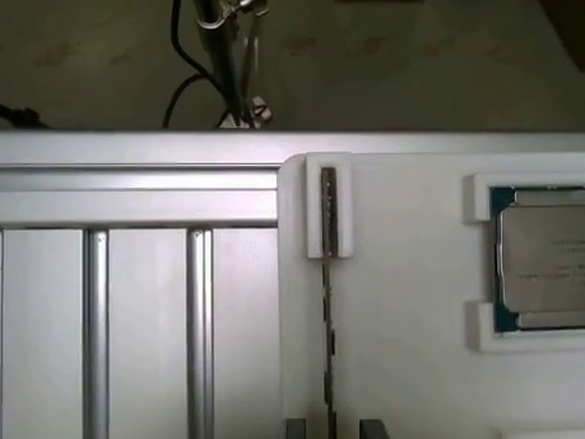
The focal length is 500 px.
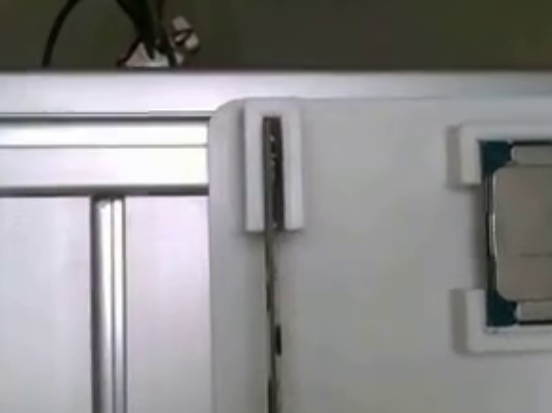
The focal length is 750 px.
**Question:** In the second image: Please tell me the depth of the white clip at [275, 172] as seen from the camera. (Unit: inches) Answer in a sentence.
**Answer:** The white clip at [275, 172] appears at a camera distance of 7.8 in.

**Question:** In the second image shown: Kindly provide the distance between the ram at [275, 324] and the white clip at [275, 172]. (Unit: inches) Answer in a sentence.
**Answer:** The estimated distance from the white clip at [275, 172] to the ram at [275, 324] is 1.8 in.

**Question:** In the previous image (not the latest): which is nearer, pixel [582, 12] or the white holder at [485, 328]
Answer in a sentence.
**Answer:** For pixel [582, 12] versus the white holder at [485, 328], closer to the camera is the white holder at [485, 328].

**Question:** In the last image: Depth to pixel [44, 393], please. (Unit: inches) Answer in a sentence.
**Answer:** Pixel [44, 393] has a depth from the camera of 8.6 in.

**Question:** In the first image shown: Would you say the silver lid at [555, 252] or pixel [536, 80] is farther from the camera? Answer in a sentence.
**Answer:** Measured from the camera, the farther of the silver lid at [555, 252] and pixel [536, 80] is pixel [536, 80].

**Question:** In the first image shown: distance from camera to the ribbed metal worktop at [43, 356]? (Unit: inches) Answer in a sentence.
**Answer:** The ribbed metal worktop at [43, 356] has a depth from the camera of 7.4 in.

